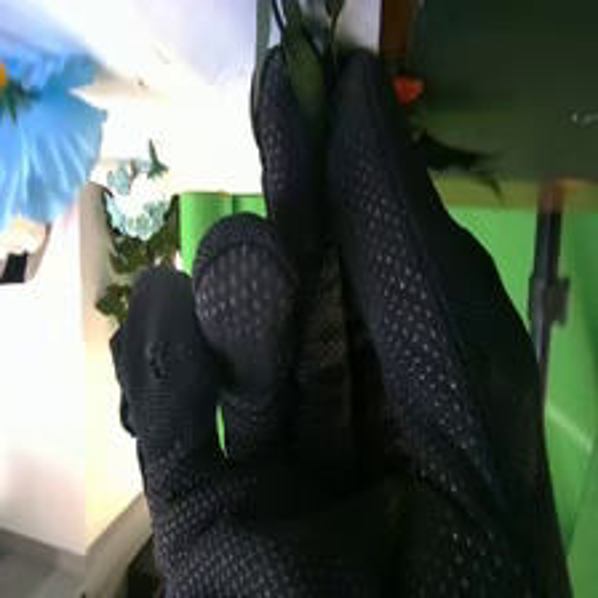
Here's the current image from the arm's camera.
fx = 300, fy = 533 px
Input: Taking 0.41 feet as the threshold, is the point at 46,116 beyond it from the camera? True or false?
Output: false
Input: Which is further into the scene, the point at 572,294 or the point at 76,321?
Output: point at 76,321
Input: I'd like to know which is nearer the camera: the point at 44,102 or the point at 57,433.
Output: point at 44,102
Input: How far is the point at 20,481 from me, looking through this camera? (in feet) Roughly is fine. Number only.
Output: 10
